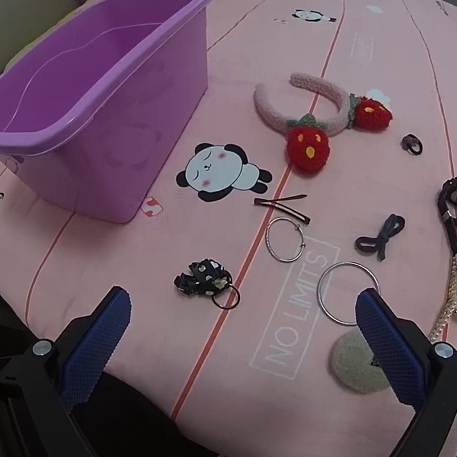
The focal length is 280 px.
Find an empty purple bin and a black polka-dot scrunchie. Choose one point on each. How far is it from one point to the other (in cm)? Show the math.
Empty purple bin: at (92, 88), depth ≈ 18.6 cm
Black polka-dot scrunchie: at (204, 283), depth ≈ 26.9 cm
Difference across the image ≈ 18.9 cm
Depth difference = 26.9 - 18.6 = 8.3 cm
Total distance = √(difference across the image² + depth difference²) = √(18.9² + 8.3²) = 20.6 cm
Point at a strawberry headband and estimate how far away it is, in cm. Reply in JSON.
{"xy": [316, 124], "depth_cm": 35.7}
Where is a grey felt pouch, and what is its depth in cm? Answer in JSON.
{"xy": [357, 361], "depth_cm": 23.9}
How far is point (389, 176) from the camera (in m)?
0.35
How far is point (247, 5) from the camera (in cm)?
69.0
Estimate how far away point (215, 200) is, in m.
0.35
